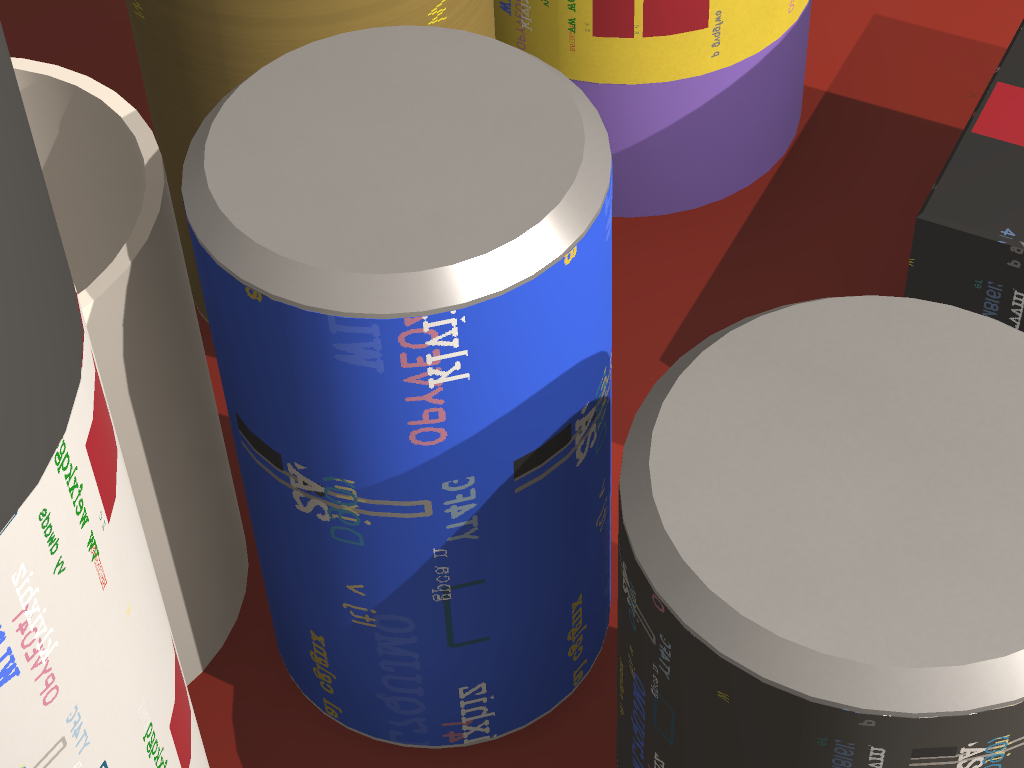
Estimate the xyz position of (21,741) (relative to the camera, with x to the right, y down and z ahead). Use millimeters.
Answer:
(-56, 41, 224)

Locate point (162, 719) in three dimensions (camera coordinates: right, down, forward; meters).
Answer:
(-0.047, 0.045, 0.260)

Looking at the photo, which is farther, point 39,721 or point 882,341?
point 882,341

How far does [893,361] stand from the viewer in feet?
0.913

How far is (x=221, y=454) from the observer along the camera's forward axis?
0.368 metres

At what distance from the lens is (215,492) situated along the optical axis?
36.4 cm

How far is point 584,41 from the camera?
1.400ft

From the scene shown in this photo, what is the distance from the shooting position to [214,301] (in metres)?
0.297

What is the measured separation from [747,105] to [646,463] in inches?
7.88

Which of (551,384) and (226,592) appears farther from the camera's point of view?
(226,592)

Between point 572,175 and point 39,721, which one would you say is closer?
point 39,721

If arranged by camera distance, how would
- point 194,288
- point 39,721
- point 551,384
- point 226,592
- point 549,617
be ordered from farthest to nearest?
point 194,288 > point 226,592 > point 549,617 > point 551,384 > point 39,721

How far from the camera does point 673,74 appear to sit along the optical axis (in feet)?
1.420

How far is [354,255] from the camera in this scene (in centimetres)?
28.0

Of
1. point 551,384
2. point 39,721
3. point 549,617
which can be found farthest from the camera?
point 549,617

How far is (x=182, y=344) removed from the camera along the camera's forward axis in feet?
1.099

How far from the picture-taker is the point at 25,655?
217mm

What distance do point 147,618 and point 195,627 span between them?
12.1cm

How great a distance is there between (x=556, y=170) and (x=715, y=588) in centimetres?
7.3

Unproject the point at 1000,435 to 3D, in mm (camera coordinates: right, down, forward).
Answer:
(67, 7, 268)

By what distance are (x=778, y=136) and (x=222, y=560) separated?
0.179m

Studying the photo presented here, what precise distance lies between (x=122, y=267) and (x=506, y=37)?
15.5 centimetres

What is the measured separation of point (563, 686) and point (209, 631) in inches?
2.74
